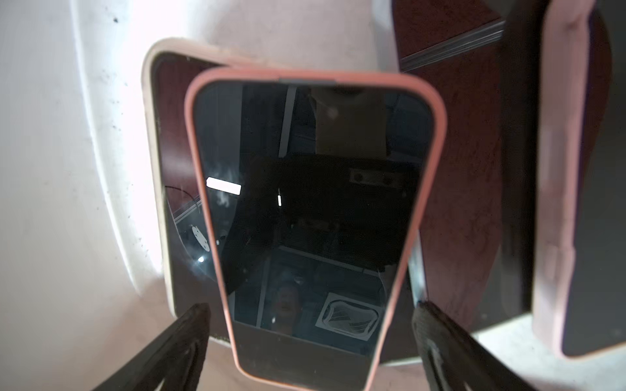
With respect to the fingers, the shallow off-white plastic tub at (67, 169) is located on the left.
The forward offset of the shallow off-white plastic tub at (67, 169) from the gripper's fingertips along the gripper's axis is 4 cm.
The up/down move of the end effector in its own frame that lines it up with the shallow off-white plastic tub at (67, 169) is 5 cm up.
